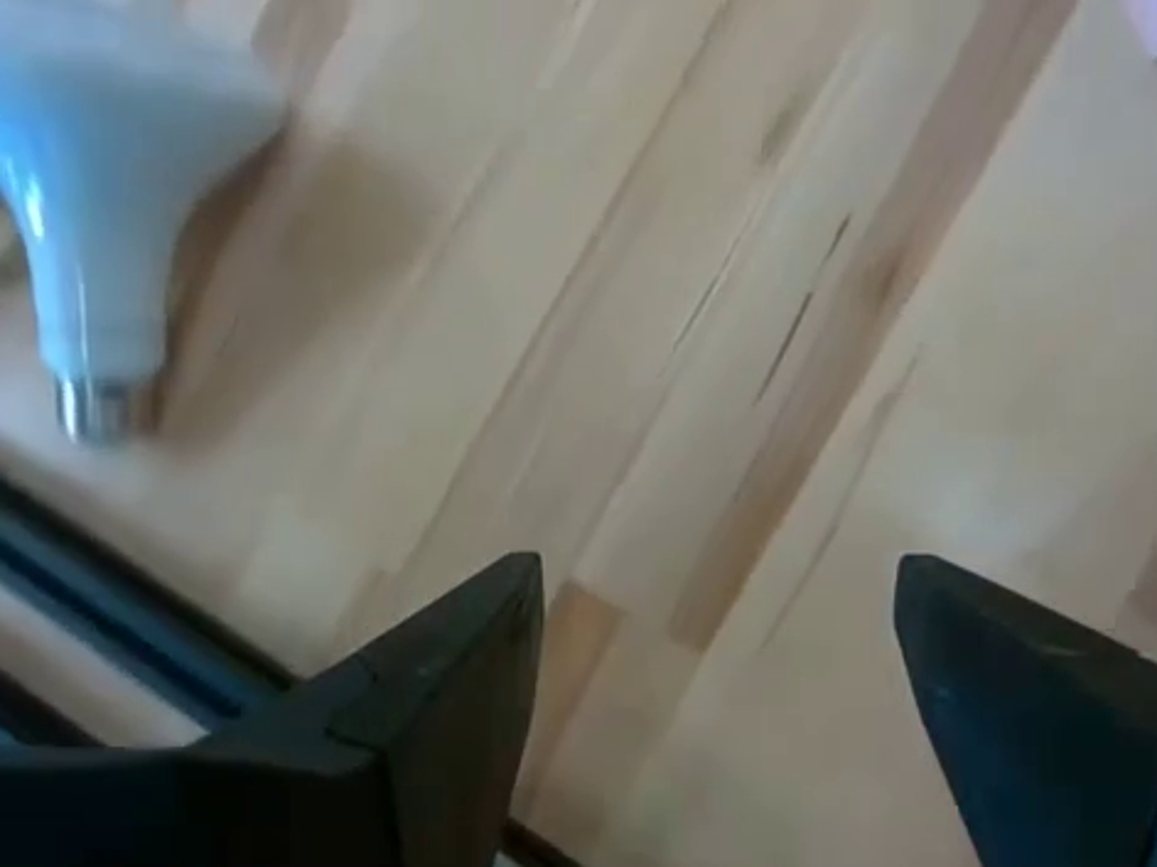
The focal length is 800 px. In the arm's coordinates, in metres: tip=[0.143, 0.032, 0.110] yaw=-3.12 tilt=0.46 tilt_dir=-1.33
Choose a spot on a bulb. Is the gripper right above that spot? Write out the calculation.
Bulb: at (106, 111)
Going straight down, the gripper lands at: (733, 556)
Error right in the picture ≈ -0.161 m
Error up in the picture ≈ 0.119 m
Picture right, in the arm's axes = (cos(yaw), sin(yaw)) = (cos(-3.12), sin(-3.12)) = (-1.000, -0.022)
Picture up, in the arm's axes = (-sin(yaw), cos(yaw)) = (0.022, -1.000)
Move = error right · picture right + error up · picture up = -0.161 · (-1.000, -0.022) + 0.119 · (0.022, -1.000) = (0.164, -0.115) m
Goal = tip + move = (0.143, 0.032) + (0.164, -0.115) = (0.307, -0.083) m
Distance to move = √(0.164² + (-0.115)²) = 0.200 m
Lined up (within 0.02 m)? 0.200 ≥ 0.02, so no
